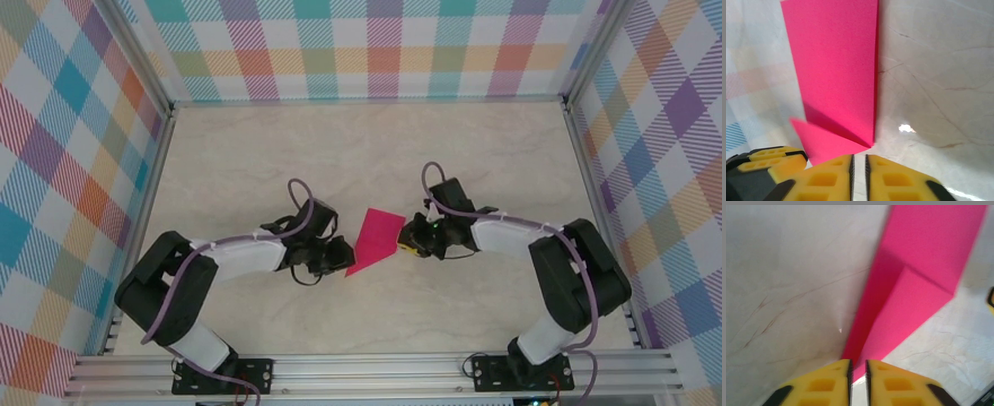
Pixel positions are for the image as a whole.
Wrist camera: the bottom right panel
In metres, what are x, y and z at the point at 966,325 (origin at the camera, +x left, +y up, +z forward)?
(-0.133, -0.024, 0.198)

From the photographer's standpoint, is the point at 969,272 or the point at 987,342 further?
the point at 987,342

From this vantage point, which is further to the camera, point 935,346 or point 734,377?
point 935,346

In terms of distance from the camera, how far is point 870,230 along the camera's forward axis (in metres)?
0.09

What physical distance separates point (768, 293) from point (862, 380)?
8.8 cm

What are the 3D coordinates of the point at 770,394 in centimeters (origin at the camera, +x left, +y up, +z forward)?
(4.4, -4.5, 8.3)

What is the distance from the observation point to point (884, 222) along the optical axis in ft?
0.30

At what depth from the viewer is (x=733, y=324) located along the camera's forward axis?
0.217ft

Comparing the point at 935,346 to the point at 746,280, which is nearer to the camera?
the point at 746,280

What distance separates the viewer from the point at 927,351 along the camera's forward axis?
16.1 cm

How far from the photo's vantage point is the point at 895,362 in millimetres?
135

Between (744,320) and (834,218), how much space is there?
0.06 m

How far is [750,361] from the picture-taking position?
73mm

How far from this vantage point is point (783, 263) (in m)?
0.07

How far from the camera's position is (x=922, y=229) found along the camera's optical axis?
11.1 centimetres

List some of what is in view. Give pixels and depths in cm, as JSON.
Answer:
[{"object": "paper", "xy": [923, 268], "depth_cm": 12.2}]

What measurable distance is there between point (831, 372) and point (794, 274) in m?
0.05
